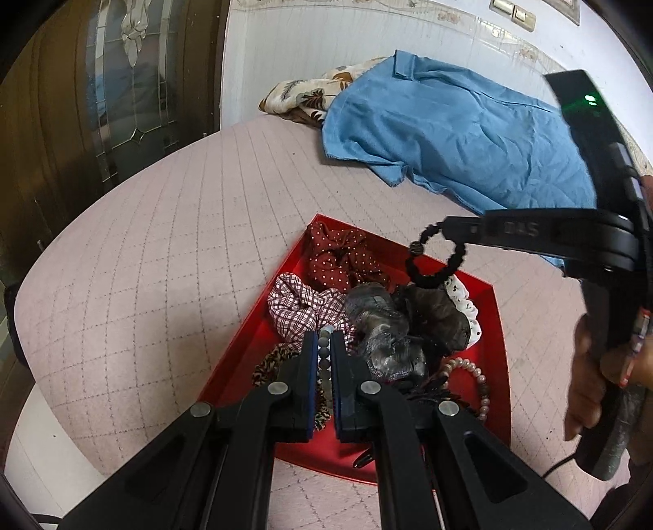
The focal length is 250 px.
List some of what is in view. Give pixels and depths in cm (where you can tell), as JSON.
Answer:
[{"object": "black bead bracelet", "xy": [434, 261]}, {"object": "red dotted scrunchie", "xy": [339, 261], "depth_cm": 25.4}, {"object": "pink pearl bracelet", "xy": [469, 367]}, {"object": "red tray", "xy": [496, 327], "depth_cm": 22.2}, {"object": "pale bead bracelet", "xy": [324, 346]}, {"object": "blue shirt", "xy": [449, 131], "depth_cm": 44.6}]

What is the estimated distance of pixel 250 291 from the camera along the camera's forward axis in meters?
0.233

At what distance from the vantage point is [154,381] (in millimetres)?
152

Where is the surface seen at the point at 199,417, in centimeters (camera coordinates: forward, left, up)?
(6.1, 3.9, -4.5)

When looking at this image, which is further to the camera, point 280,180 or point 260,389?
point 280,180

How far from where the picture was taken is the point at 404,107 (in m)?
0.492

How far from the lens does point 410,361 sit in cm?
16.3

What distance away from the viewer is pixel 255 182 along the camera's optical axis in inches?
15.14

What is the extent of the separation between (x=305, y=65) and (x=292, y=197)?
0.752m

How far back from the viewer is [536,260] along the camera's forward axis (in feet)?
1.349

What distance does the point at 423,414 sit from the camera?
0.068 metres

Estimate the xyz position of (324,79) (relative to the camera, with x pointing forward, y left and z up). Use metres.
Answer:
(0.582, -0.001, 0.576)

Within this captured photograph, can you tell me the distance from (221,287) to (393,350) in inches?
6.54

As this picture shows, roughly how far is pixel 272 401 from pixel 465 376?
0.211m

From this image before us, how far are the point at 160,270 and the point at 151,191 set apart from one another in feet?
0.663

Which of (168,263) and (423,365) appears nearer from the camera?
(423,365)

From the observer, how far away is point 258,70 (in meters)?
0.766

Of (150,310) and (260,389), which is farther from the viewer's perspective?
(150,310)
